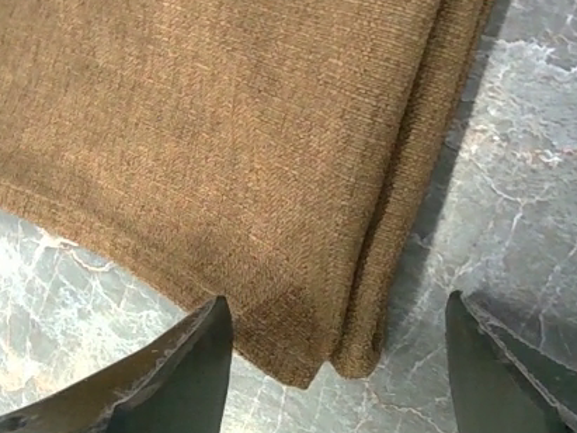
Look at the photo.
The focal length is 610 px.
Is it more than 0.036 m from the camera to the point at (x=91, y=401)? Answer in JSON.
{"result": true}
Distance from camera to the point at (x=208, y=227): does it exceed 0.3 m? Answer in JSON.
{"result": false}
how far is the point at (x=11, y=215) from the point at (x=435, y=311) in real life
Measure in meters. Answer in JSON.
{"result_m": 0.169}
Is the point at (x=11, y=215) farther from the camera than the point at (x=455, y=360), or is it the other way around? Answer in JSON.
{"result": "point at (x=11, y=215)"}
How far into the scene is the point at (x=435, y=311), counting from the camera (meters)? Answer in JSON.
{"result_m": 0.153}
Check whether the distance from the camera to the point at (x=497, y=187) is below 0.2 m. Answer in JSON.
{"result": true}
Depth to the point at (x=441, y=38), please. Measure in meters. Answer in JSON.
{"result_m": 0.144}
